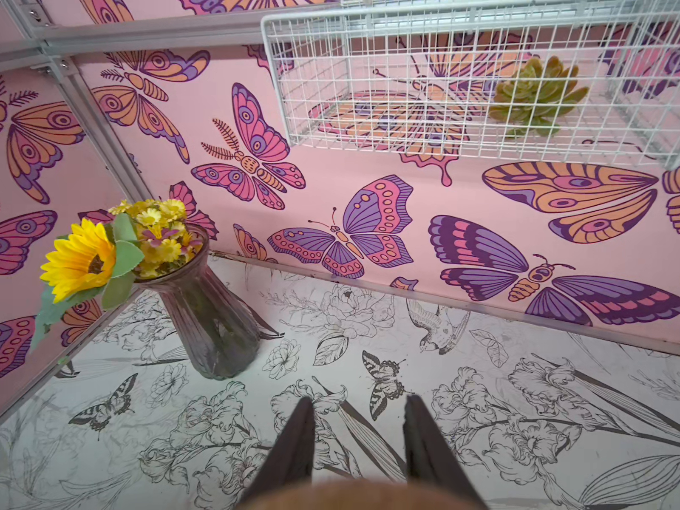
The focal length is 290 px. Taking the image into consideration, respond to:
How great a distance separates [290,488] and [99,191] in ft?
2.41

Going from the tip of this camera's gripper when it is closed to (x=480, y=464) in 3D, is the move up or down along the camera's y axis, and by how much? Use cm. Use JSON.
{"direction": "down", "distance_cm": 18.5}

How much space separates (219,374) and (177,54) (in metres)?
0.45

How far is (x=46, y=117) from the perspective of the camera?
51.8cm

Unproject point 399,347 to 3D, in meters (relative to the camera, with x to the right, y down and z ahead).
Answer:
(0.098, 0.138, 0.458)

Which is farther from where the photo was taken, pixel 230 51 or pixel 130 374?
pixel 130 374

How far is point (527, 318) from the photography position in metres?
0.48

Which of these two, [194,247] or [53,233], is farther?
[53,233]

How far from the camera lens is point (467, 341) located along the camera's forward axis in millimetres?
448

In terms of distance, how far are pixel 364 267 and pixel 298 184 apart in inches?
7.71

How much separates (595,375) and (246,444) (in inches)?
19.39

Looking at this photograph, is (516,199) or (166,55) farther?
(166,55)

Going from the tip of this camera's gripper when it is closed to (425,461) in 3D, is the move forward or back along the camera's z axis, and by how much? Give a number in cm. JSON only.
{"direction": "back", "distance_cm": 2.8}

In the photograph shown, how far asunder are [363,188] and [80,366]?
21.55 inches

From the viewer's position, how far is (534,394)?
381 millimetres

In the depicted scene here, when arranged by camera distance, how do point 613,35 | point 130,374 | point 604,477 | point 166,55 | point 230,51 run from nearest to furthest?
point 613,35 < point 604,477 < point 230,51 < point 166,55 < point 130,374

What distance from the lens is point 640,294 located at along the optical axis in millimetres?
396

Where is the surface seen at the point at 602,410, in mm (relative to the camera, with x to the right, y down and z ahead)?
(345, 190, 356)

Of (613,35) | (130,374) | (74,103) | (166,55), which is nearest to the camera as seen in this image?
(613,35)

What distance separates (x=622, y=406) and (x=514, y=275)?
0.20m

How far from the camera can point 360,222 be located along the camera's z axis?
50.8 centimetres

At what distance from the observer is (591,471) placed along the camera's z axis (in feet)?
1.03

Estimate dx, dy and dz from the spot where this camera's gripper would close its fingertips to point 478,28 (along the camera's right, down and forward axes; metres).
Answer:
(0.123, -0.246, 0.159)

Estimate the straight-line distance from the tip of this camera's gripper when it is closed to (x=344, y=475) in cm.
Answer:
32.3

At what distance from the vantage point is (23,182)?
0.51 metres

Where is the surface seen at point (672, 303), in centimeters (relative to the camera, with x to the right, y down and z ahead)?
(48.4, 6.5, 38.4)

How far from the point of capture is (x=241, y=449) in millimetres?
388
